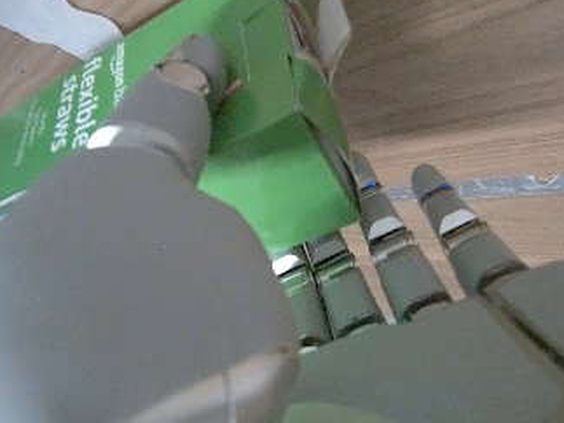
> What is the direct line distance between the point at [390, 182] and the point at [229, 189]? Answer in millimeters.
about 192 mm
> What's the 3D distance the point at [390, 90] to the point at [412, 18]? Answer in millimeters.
about 42 mm
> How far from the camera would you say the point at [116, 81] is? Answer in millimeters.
about 145 mm
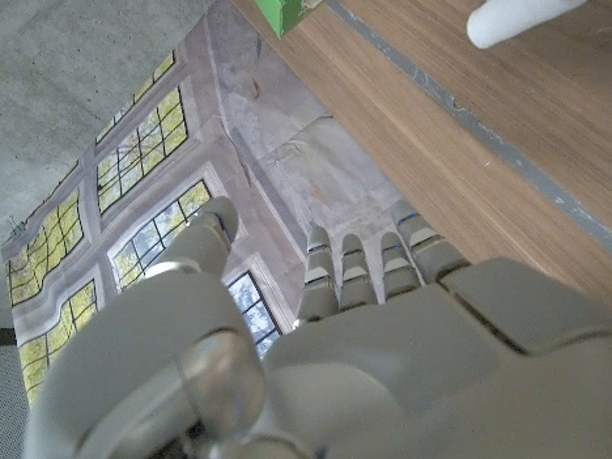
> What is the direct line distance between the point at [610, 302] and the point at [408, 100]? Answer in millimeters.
about 237 mm
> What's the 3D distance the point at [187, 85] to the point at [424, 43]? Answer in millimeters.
about 661 mm
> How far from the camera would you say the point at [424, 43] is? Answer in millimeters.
about 234 mm
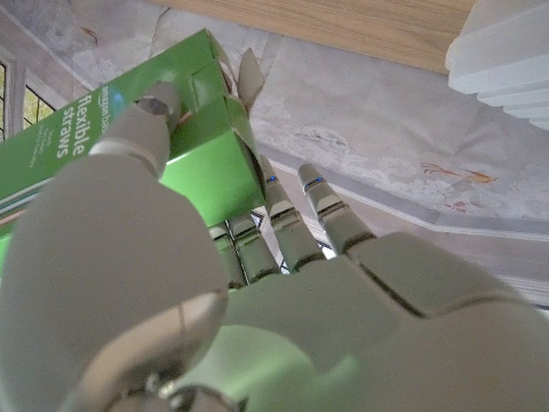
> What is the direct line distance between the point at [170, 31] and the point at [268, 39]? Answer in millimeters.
about 201 mm
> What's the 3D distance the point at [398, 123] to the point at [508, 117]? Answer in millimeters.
about 153 mm
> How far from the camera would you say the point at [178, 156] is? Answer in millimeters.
about 103 mm
